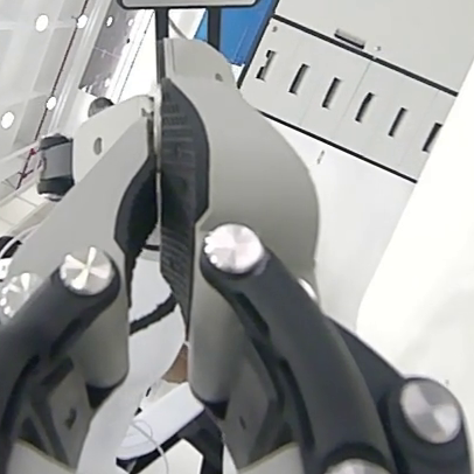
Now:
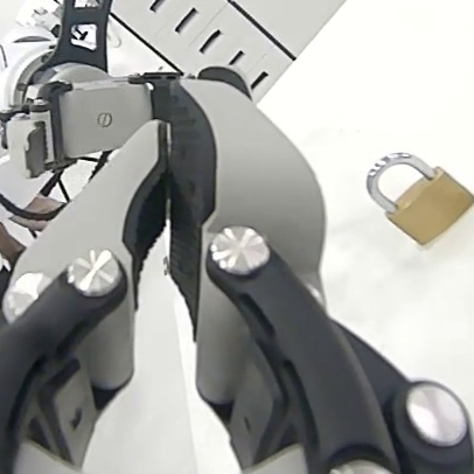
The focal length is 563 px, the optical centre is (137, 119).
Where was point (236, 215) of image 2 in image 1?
moved
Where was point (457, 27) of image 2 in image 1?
out of view
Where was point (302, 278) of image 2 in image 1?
on the gripper
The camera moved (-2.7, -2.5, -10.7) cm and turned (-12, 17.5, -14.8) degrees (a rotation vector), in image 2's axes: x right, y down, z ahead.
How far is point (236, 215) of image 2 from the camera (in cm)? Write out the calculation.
In image 1: it moved, so can't triangulate
Depth ≈ 10.0 cm
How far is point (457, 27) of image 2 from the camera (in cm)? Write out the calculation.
In image 1: out of view, so can't triangulate
Depth ≈ 45.0 cm
